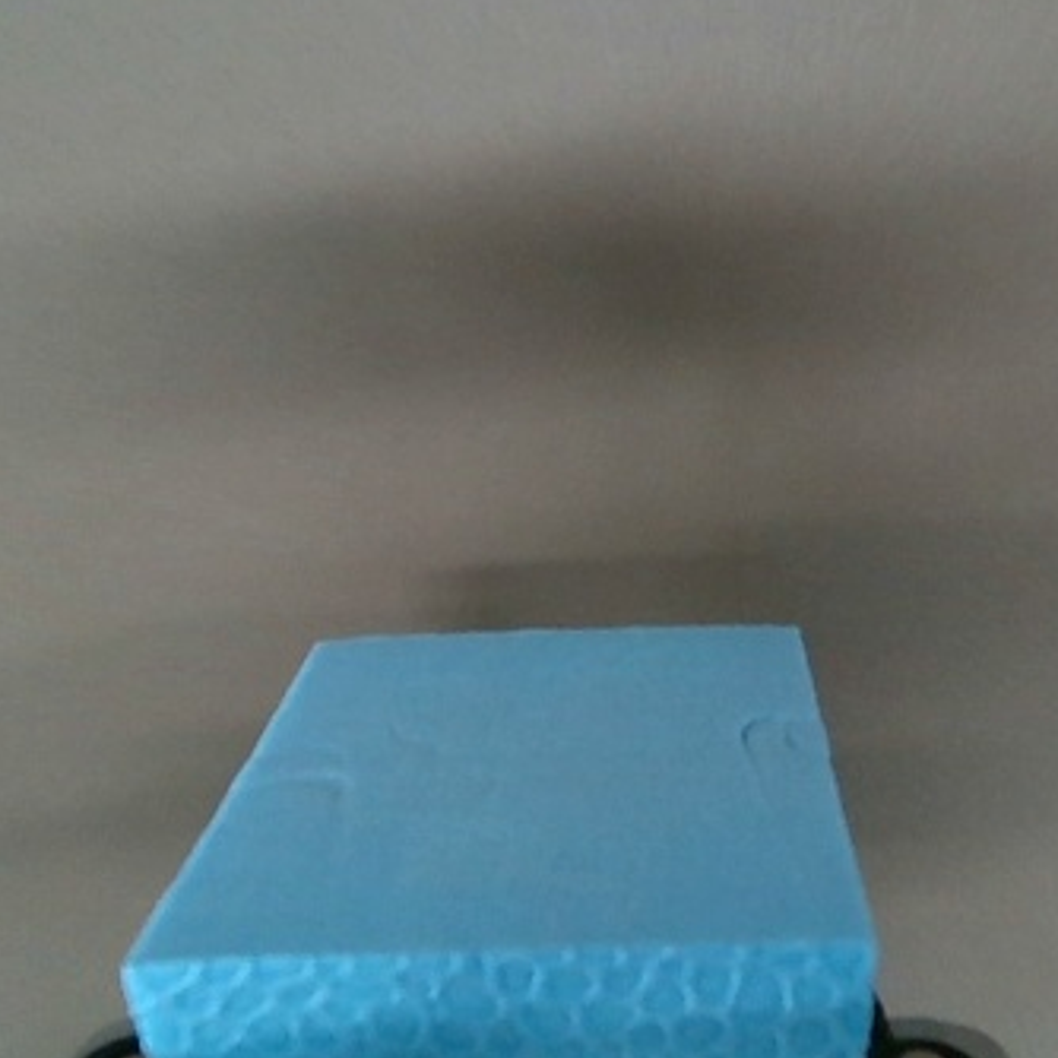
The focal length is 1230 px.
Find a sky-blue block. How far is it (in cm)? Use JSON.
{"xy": [517, 879], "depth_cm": 10.4}
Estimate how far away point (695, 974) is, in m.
0.10
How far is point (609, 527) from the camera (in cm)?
19.2
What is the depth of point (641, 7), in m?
0.16
